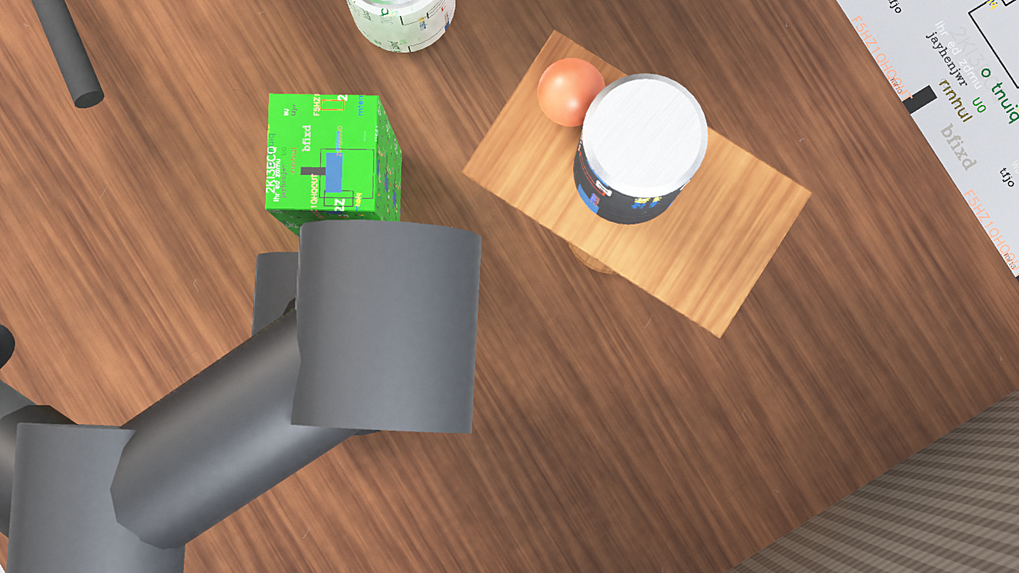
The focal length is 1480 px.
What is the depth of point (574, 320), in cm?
109.8
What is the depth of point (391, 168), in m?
1.02
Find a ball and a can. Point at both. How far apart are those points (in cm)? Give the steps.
Ball: at (569, 91), depth: about 86.1 cm
Can: at (638, 148), depth: about 77.5 cm
Difference across the image: about 5.3 cm
Depth difference = 86.1 - 77.5 = 8.6 cm
Straight-line distance = sqrt(difference across the image^2 + depth difference^2) = sqrt(5.3^2 + 8.6^2) = 10.1 cm
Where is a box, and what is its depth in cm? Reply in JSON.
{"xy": [331, 160], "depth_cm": 90.7}
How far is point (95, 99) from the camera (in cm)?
105.0
